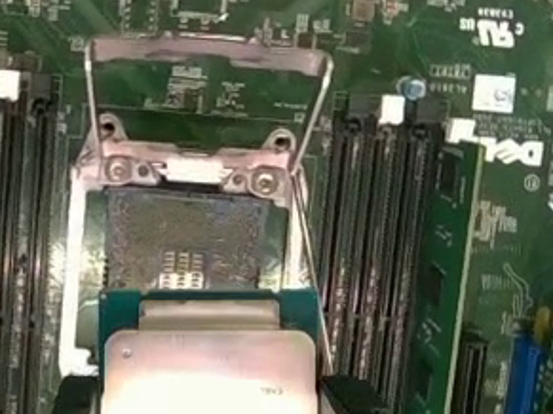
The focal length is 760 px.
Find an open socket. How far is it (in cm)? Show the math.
Pixel: (179, 245)
Endpoints: (70, 199), (307, 222)
Size in pixels = sqrt((307 - 70)^2 + (222 - 199)^2) = 238 px
Actual size: about 7.6 cm
Depth = focal length * actual size / size in pixels = 760 * 7.6 / 238 = 24.3 cm
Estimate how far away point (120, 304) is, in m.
0.154
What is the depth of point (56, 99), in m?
0.239
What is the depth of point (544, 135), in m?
0.242
